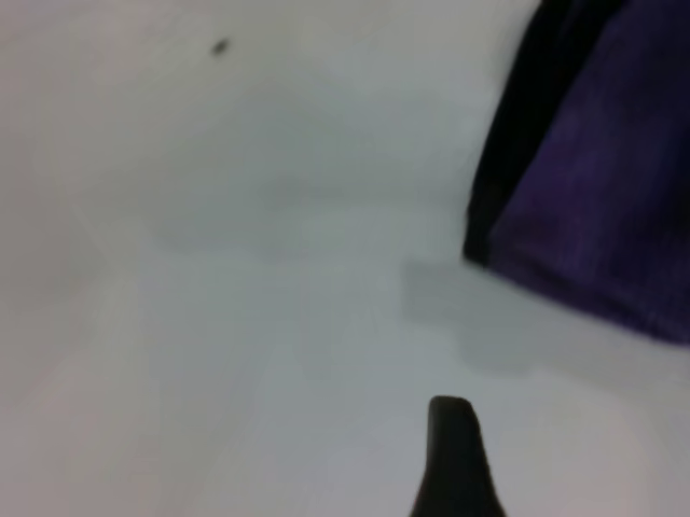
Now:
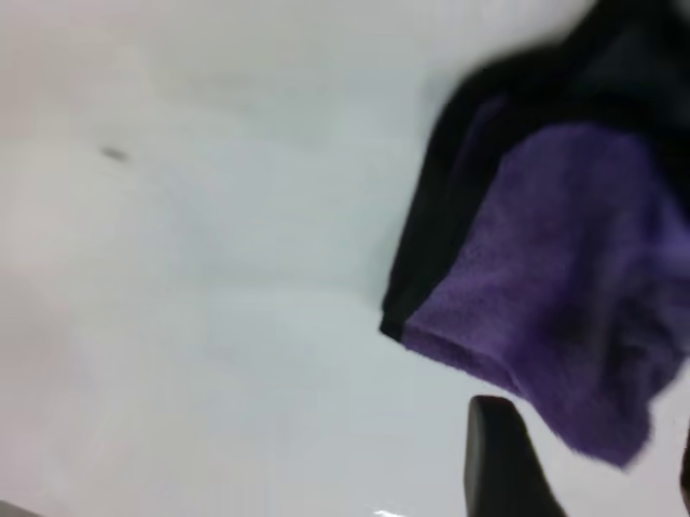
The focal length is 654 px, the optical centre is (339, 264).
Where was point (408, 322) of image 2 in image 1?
[493, 234]
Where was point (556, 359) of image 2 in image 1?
[658, 265]
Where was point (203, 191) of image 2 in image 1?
[284, 94]
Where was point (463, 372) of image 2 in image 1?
[540, 314]
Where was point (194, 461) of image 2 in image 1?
[211, 452]
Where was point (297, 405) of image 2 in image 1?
[345, 367]
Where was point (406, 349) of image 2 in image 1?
[479, 286]
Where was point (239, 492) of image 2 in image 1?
[258, 497]
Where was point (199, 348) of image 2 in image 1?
[245, 292]
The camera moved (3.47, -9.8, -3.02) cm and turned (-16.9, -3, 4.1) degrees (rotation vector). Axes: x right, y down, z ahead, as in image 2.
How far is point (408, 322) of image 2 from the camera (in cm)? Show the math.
Match in image 1: (493, 234)
Lens distortion: small
With the camera's turn undone = (493, 234) rotated by (16.9, 3, -4.1) degrees = (531, 17)
Shift in y = 17 - 322 = -305 px
Pixels from centre = 17 - 264 = -247 px
Depth = (focal length * move down - pixels from centre * move ahead) / shift = (654 * (-9.8) - (-247) * (-3.02)) / (-305) = (-6409.2 - 745.94) / (-305) = -7155.14 / (-305) = 23.5 cm
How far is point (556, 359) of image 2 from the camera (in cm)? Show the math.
Match in image 1: (658, 265)
Lens distortion: small
With the camera's turn undone = (658, 265) rotated by (16.9, 3, -4.1) degrees = (711, 37)
Shift in y = 37 - 359 = -322 px
Pixels from centre = 37 - 264 = -227 px
Depth = (focal length * move down - pixels from centre * move ahead) / shift = (654 * (-9.8) - (-227) * (-3.02)) / (-322) = (-6409.2 - 685.54) / (-322) = -7094.74 / (-322) = 22.0 cm
